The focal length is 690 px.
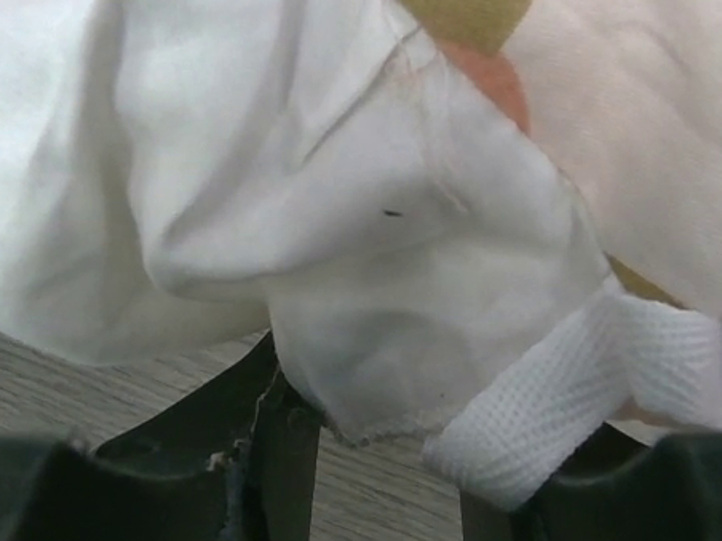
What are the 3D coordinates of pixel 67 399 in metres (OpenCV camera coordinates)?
(-0.090, 0.040, 0.220)

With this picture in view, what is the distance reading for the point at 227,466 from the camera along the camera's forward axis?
72mm

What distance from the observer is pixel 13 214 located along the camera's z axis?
0.072 metres

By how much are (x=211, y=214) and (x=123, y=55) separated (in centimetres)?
1.9

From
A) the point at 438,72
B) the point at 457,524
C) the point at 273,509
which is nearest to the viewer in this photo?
the point at 438,72

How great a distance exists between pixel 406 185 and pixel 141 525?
1.50 inches

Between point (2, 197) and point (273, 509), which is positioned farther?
point (273, 509)

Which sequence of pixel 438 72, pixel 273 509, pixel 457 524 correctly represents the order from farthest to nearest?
pixel 457 524
pixel 273 509
pixel 438 72

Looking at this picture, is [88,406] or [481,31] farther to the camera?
[88,406]

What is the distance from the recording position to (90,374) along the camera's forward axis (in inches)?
8.71

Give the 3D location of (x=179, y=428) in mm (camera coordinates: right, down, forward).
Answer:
(-22, 19, 84)

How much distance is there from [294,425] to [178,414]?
0.025m

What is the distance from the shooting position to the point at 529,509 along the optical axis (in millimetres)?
70

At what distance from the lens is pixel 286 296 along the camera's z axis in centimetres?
7.4

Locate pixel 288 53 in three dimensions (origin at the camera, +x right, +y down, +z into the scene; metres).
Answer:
(-0.007, -0.022, 0.069)

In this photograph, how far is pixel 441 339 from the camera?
73 millimetres

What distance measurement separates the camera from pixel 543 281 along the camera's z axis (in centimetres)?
7.0

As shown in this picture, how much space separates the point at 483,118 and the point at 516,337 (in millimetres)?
23

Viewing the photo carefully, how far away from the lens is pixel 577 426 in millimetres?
67

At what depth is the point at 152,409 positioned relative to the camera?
0.218 metres

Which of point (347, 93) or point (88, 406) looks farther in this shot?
point (88, 406)

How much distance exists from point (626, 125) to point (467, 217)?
0.019 m
